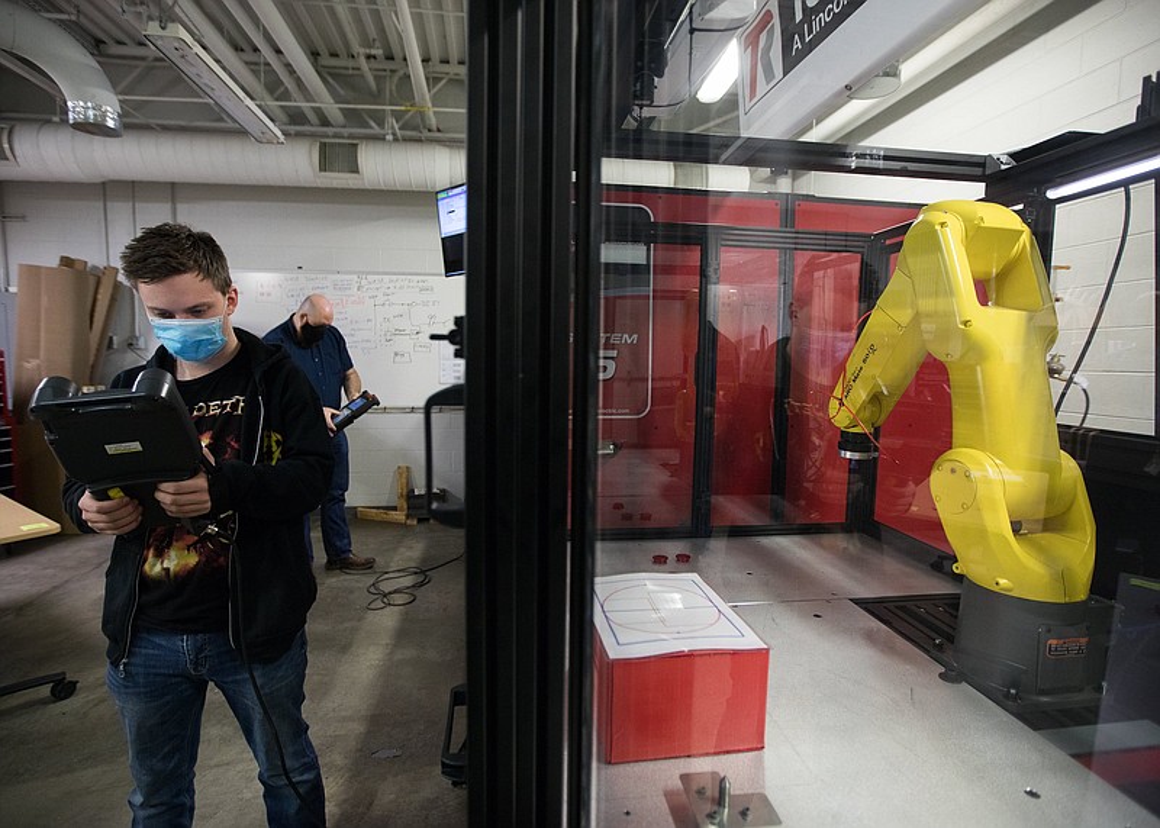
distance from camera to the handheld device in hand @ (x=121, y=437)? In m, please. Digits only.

1.12

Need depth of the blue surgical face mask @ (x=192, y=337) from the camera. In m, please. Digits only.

1.33

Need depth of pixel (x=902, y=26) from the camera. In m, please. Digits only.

1.38

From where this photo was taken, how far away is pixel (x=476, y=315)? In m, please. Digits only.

0.91

